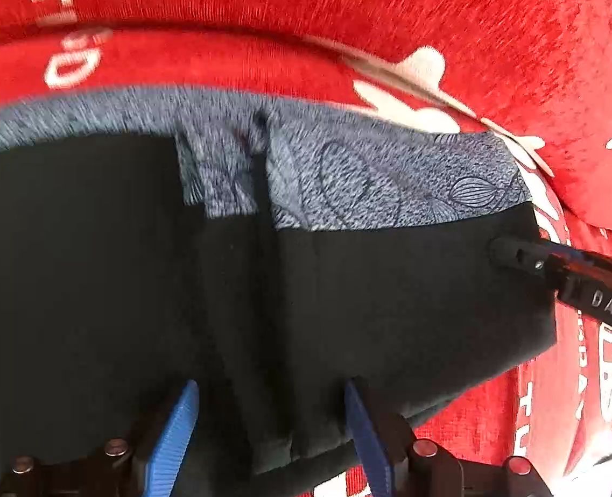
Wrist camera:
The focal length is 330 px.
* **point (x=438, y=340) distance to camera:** 0.159 m
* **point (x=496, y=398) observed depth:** 0.194 m
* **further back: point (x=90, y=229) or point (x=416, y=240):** Point (x=416, y=240)
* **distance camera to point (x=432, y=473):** 0.065 m
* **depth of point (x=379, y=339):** 0.148 m
